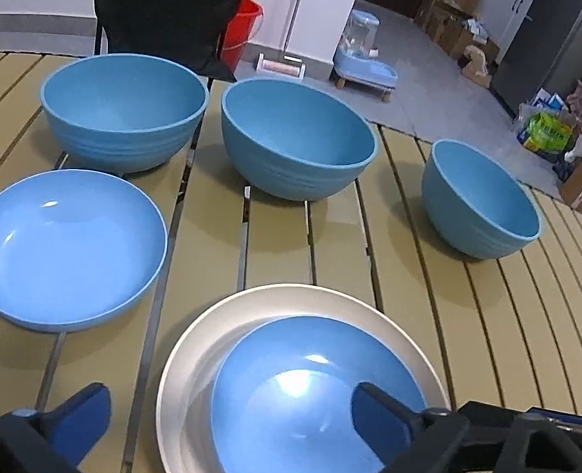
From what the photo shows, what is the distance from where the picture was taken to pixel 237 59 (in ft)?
5.219

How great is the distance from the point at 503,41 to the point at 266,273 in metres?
3.649

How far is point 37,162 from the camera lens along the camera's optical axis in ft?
1.151

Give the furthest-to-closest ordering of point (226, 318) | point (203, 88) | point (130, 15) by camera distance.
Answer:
1. point (130, 15)
2. point (203, 88)
3. point (226, 318)

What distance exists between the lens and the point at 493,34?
318.3 cm

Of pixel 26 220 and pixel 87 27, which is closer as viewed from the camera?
pixel 26 220

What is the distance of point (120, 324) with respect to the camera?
272 millimetres

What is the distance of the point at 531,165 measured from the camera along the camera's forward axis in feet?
7.014

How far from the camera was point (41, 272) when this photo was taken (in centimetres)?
27.2

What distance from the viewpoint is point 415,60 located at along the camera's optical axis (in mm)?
2670

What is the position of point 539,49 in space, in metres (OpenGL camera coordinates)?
(1.656, 1.251, -2.348)

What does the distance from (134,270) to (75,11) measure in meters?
1.798

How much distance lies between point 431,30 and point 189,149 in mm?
3736

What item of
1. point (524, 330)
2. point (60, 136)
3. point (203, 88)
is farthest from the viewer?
point (524, 330)

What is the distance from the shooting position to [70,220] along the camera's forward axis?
0.311 m

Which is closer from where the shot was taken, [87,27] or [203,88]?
[203,88]

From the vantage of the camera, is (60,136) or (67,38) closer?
(60,136)

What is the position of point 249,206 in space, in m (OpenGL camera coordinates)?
(-0.038, 0.027, -0.395)

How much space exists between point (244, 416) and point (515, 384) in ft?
0.867

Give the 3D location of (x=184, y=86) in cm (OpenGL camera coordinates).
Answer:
(-9.8, 14.6, -39.4)

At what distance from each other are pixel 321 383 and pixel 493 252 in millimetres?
239

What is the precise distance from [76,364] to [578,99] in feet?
9.469

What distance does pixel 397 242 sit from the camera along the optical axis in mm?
425
